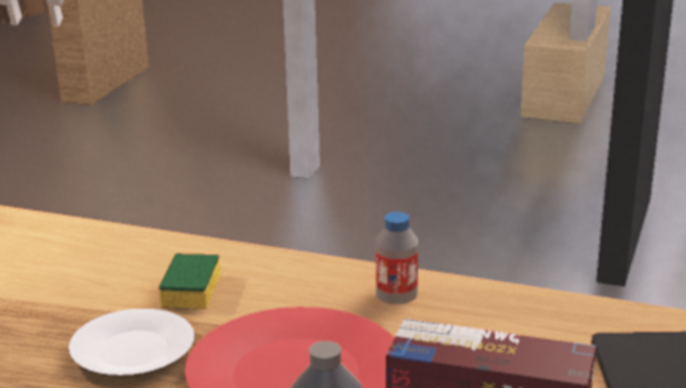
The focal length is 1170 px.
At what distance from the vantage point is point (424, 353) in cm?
94.3

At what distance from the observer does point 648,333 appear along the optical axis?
135.2 cm

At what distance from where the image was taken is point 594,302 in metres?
1.443

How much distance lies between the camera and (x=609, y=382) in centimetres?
126.3

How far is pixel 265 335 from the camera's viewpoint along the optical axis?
4.502 feet

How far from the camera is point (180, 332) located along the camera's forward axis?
1.374 meters
